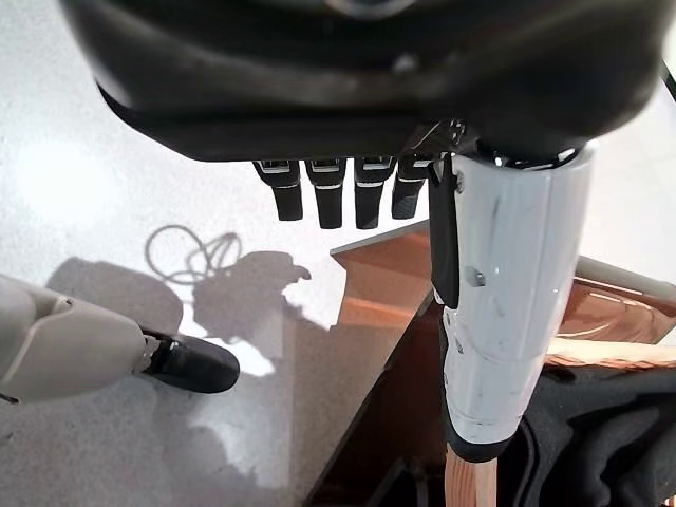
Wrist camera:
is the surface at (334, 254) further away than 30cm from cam Yes.
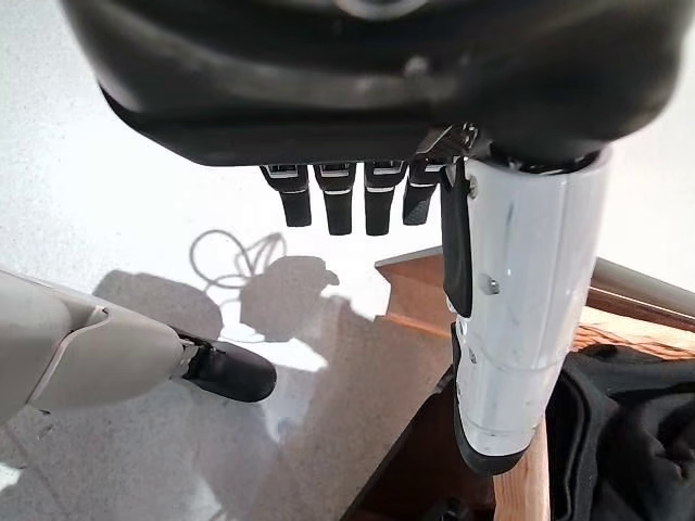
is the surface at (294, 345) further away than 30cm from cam Yes.
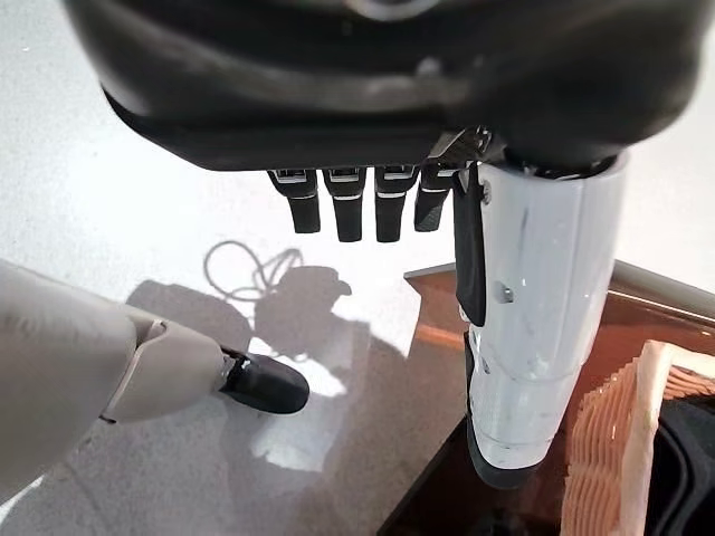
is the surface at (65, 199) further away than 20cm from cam Yes.
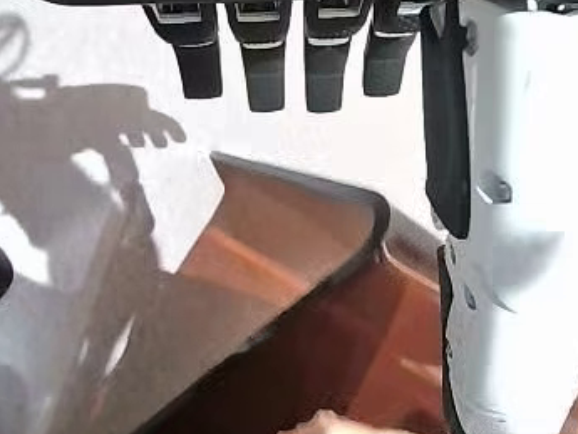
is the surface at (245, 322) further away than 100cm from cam No.
